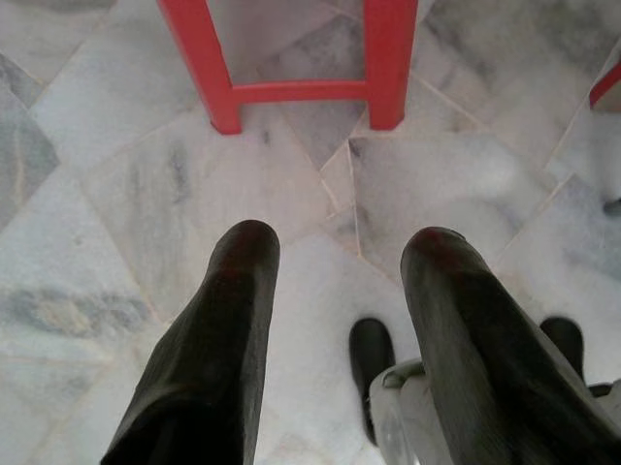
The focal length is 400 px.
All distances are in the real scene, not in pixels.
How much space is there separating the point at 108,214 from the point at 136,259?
0.326 ft

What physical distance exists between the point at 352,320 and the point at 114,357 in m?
0.414

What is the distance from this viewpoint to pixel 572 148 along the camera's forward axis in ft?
2.193

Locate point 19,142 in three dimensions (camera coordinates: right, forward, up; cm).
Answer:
(-55.9, 74.0, 16.7)

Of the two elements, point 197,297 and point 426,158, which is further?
point 426,158

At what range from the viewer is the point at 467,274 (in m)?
0.077

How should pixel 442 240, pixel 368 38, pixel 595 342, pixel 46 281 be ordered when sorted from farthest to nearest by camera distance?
1. pixel 46 281
2. pixel 595 342
3. pixel 368 38
4. pixel 442 240

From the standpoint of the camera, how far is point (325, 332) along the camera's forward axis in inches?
25.66

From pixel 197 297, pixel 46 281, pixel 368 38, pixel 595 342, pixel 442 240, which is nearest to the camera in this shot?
pixel 197 297

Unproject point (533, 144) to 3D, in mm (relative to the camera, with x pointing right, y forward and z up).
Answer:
(376, 674, 148)

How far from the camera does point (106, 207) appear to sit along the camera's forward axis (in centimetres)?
70.7

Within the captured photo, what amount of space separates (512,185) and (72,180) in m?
0.787

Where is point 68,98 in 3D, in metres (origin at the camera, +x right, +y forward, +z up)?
(-0.471, 0.745, 0.253)

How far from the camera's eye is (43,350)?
26.95 inches

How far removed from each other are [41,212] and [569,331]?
0.923 metres

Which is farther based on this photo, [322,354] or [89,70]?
[89,70]

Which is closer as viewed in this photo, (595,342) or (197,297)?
(197,297)

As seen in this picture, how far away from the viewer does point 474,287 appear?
7.3 cm

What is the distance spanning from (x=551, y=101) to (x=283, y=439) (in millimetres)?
730

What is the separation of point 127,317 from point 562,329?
28.04 inches

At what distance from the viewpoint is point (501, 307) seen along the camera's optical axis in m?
0.068

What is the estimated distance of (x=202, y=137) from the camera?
0.713m

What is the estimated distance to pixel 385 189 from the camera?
68.0cm
